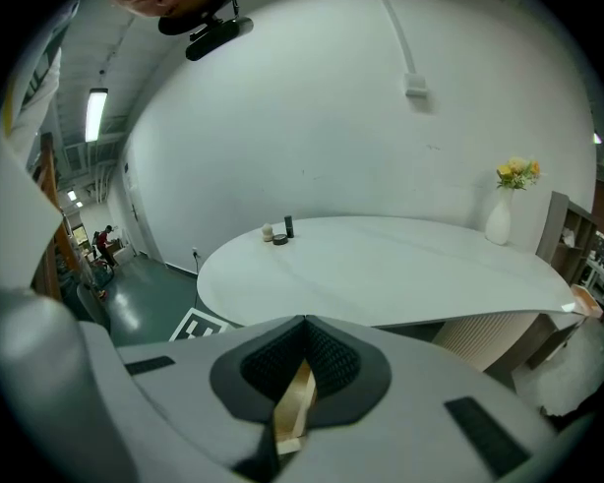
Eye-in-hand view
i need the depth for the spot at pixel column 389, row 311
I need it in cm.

20.3 cm

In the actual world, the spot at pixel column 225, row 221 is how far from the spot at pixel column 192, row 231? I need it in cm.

53.7 cm

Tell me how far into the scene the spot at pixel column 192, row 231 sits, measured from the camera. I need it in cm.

121.0 cm

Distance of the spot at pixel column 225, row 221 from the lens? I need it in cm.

97.7 cm

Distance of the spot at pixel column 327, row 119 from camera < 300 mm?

No

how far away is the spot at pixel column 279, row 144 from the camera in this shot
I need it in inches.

25.1 in

